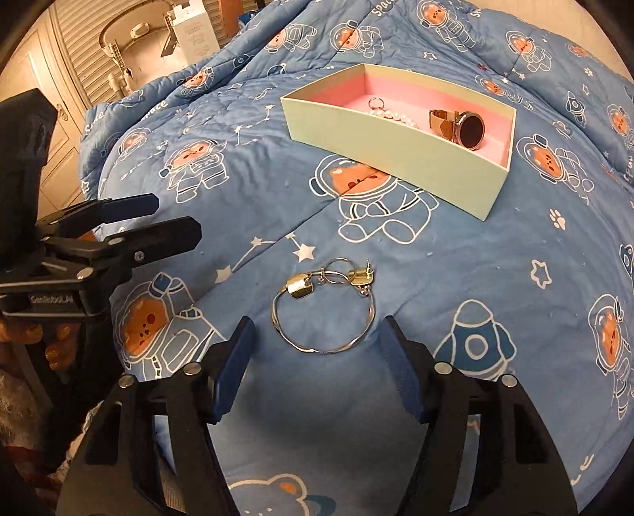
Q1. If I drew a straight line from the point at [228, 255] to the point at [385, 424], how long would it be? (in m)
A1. 0.132 metres

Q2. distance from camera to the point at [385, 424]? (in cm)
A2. 8.5 centimetres

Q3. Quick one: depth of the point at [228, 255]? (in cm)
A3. 15.1 centimetres

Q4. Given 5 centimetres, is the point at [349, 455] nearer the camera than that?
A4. no

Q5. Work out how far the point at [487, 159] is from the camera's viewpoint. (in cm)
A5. 11.2 centimetres

